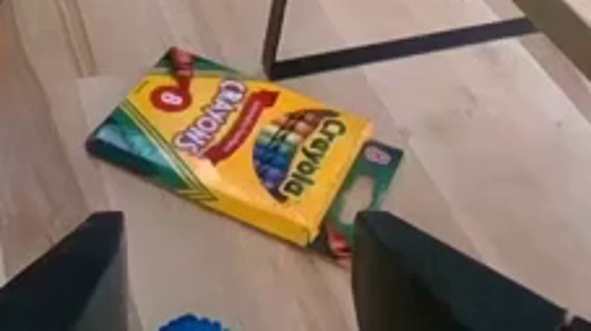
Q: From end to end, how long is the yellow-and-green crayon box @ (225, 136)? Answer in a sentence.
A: The object referred to as the yellow-and-green crayon box @ (225, 136) is roughly 11.3cm long.
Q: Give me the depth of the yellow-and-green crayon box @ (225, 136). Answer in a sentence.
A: The picture puts the yellow-and-green crayon box @ (225, 136) at a depth of 34.8cm.
